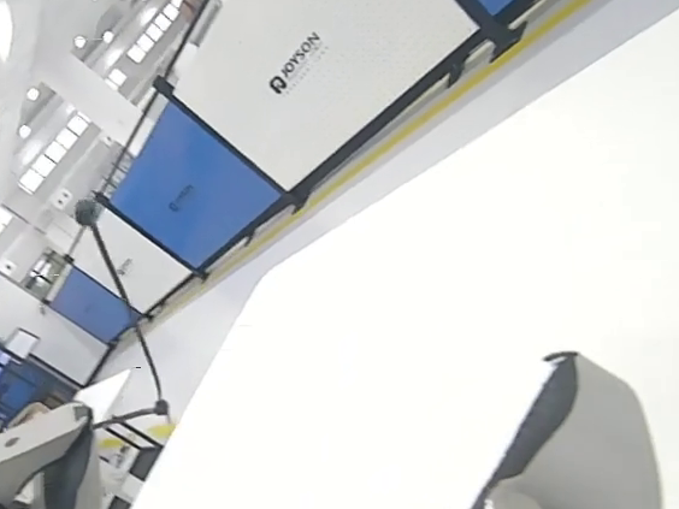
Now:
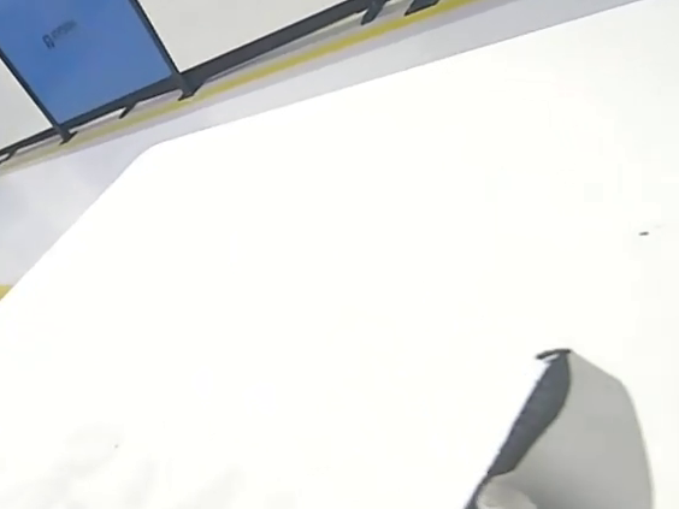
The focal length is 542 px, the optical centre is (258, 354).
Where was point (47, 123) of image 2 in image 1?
[186, 271]
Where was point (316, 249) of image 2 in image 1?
[435, 325]
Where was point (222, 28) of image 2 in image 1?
[313, 142]
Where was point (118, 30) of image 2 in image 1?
[226, 177]
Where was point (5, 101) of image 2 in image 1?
[150, 265]
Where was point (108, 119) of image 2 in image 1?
[236, 250]
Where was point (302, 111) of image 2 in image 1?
[393, 199]
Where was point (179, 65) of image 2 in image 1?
[286, 186]
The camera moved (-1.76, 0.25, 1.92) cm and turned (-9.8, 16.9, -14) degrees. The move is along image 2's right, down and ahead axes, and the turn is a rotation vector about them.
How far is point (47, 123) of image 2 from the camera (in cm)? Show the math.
In image 1: (186, 271)
Lens distortion: small
Without the rotation = (186, 271) rotated by (9.8, -16.9, 14) degrees = (44, 123)
Parallax in x = 44 - 47 = -3 px, too small to triangulate
Depth by eye ≈ 358.6 cm
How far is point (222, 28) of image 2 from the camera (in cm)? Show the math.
In image 1: (313, 142)
Lens distortion: small
Without the rotation = (313, 142) rotated by (9.8, -16.9, 14) degrees = (217, 29)
Parallax in x = 217 - 222 = -5 px, too small to triangulate
Depth by eye ≈ 243.7 cm
